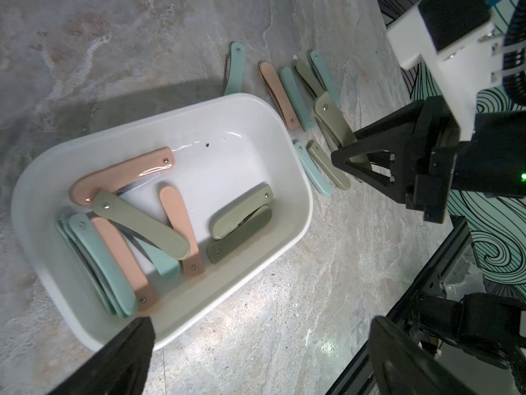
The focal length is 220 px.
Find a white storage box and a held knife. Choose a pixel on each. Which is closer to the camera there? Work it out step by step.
White storage box: at (301, 191), depth: about 26.9 cm
Held knife: at (333, 116), depth: about 24.2 cm
Comparison: 24.2 < 26.9
Closer: held knife
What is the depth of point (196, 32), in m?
0.289
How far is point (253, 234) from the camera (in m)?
0.283
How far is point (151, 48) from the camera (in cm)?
26.0
